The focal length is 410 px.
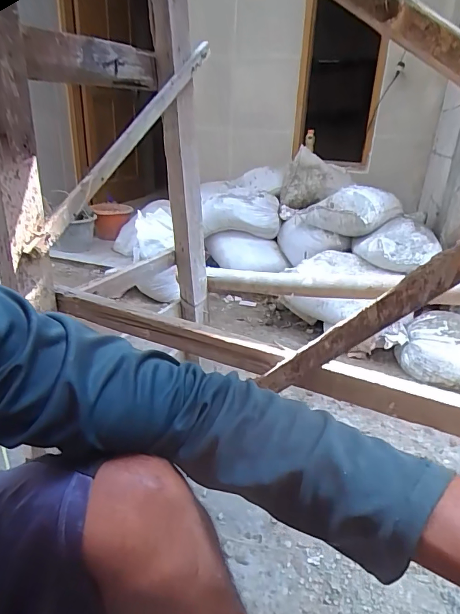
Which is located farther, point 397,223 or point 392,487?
point 397,223

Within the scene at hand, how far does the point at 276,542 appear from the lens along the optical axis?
2.855ft

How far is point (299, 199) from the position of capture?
6.678 ft

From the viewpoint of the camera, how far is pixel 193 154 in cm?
94.6

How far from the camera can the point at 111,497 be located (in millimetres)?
285

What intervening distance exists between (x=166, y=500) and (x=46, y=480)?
97 mm

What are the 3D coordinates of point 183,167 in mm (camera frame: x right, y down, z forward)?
(-106, -317, 941)

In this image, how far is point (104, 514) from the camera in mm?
279

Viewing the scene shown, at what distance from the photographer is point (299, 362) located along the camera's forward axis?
1.637ft

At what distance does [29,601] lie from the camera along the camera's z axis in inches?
12.89

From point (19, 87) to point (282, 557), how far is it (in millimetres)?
934

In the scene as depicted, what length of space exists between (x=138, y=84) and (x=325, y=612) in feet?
3.505

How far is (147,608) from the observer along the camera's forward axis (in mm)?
300

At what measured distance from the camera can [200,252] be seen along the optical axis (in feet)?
3.404

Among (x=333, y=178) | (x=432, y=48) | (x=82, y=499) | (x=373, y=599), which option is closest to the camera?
(x=82, y=499)

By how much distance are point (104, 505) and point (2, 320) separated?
14.1 cm

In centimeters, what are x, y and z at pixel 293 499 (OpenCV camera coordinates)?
(4.1, 12.6, 27.1)

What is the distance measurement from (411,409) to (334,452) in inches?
9.64

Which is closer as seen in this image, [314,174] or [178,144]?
[178,144]

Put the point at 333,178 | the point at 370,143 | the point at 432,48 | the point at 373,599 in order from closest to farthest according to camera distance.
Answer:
1. the point at 432,48
2. the point at 373,599
3. the point at 333,178
4. the point at 370,143

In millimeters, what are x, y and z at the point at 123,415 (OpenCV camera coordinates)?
(-75, 77, 295)

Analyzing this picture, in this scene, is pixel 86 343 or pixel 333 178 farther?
pixel 333 178

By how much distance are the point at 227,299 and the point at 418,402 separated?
1562 millimetres
